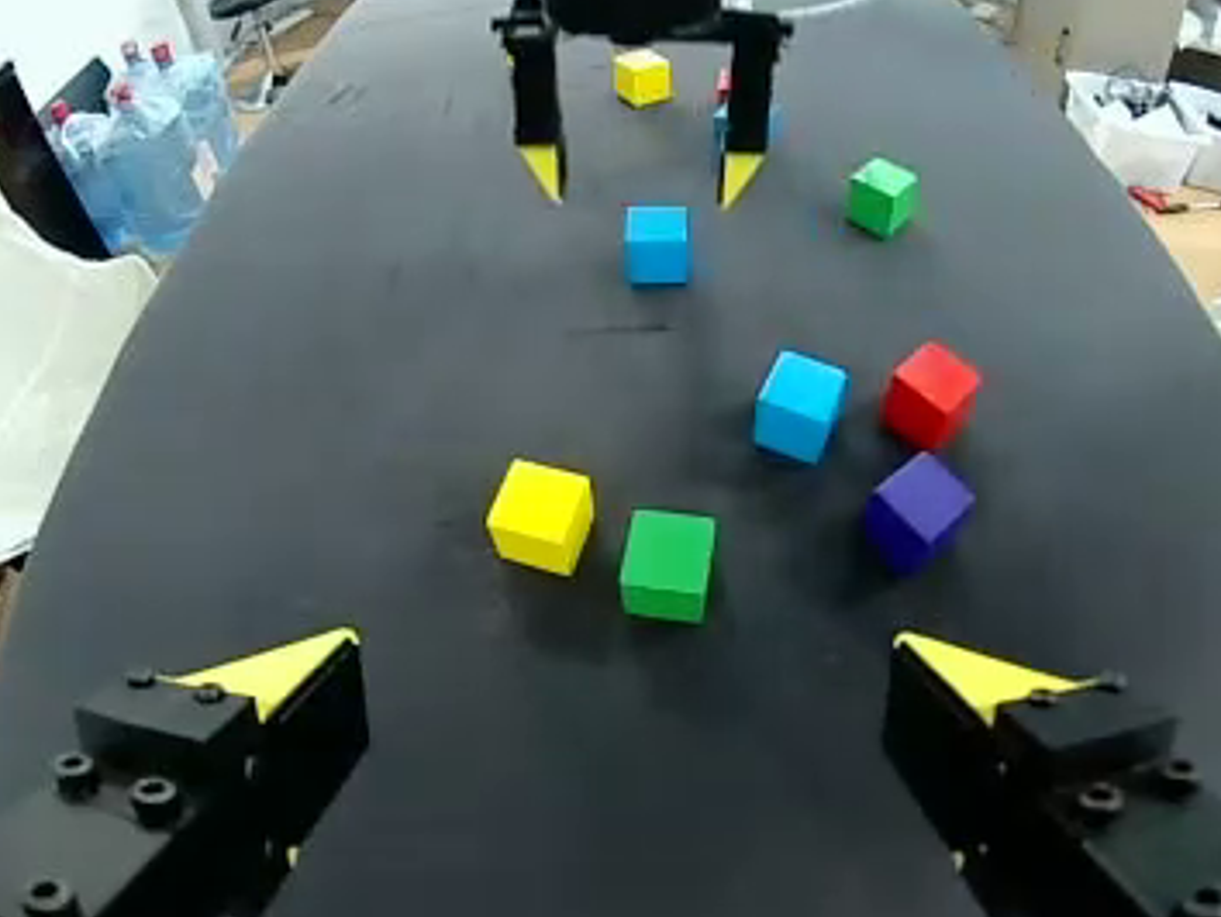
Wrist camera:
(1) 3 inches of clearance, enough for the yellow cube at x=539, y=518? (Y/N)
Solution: Y
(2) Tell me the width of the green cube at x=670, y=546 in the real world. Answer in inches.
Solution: To fit around the green cube at x=670, y=546, the fingers should spread 1.2 inches.
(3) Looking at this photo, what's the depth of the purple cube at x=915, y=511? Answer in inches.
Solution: The picture puts the purple cube at x=915, y=511 at a depth of 9.8 inches.
